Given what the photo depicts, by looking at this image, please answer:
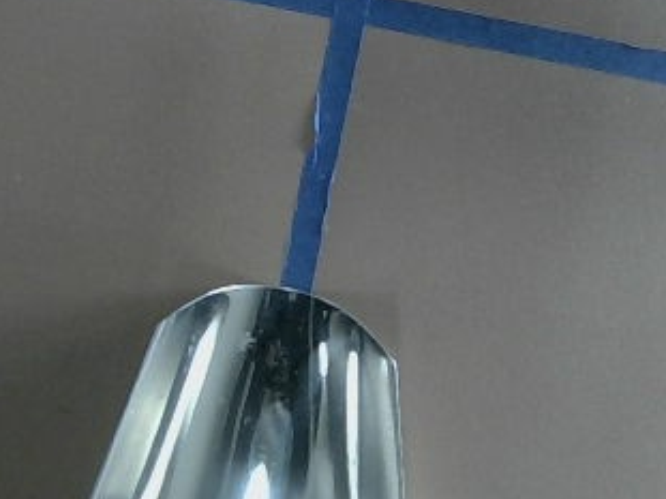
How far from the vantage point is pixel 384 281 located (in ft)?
1.014

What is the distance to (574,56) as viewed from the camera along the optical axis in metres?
0.308

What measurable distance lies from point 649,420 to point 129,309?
0.167 meters

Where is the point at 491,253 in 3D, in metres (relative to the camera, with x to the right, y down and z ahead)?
(0.050, 0.001, 0.310)

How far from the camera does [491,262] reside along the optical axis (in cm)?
31.0

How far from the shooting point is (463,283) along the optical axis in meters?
0.310

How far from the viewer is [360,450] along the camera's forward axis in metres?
0.296

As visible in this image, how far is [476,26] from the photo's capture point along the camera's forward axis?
0.306m

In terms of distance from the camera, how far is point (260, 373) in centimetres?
29.0

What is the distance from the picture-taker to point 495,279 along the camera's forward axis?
0.311m

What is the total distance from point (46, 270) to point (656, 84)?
19.8 centimetres

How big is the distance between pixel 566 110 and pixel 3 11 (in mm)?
176

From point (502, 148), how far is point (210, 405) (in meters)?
0.118

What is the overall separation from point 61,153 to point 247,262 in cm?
6.6

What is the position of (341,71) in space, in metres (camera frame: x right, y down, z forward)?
(0.003, -0.055, 0.304)

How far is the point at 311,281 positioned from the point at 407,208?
0.038 metres

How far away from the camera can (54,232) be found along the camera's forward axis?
0.303 m

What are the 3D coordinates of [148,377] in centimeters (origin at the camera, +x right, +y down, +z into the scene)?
(-5.3, 3.7, 28.6)
